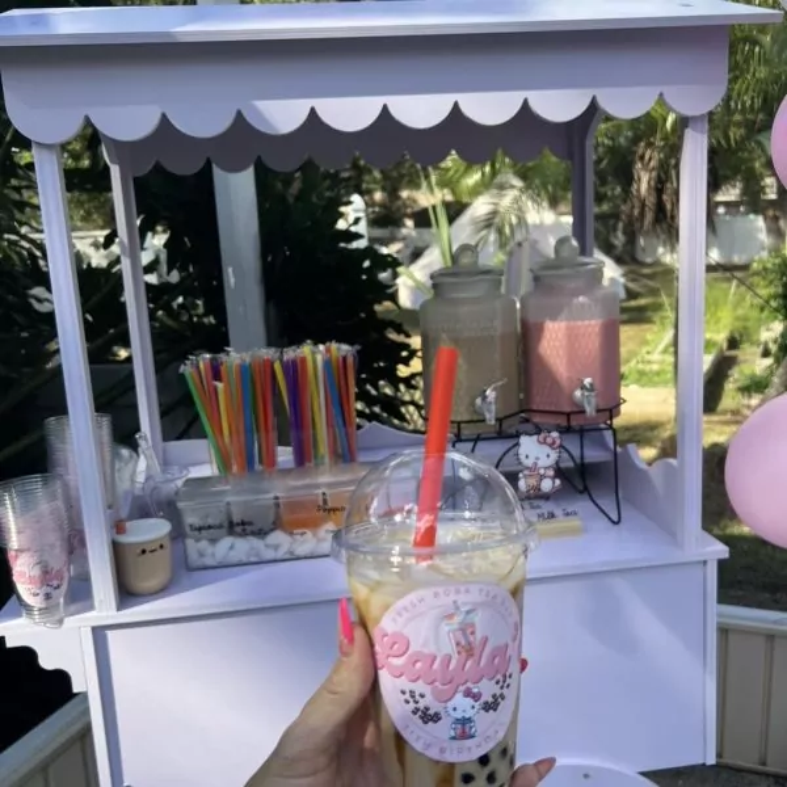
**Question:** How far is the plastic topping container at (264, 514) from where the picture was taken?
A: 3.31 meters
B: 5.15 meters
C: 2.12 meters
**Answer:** C: 2.12 meters

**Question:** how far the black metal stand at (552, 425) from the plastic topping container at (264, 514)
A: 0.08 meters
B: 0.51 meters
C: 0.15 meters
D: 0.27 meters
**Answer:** B: 0.51 meters

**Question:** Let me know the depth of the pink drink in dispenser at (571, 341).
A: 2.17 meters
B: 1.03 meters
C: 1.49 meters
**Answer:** A: 2.17 meters

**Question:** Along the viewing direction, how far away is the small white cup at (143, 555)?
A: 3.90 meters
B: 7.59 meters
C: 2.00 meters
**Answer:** C: 2.00 meters

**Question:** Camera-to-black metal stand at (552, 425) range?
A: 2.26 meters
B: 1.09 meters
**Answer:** A: 2.26 meters

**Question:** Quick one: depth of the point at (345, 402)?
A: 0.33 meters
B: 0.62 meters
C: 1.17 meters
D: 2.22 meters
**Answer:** D: 2.22 meters

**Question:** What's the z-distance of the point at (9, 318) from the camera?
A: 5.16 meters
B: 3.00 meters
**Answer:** B: 3.00 meters

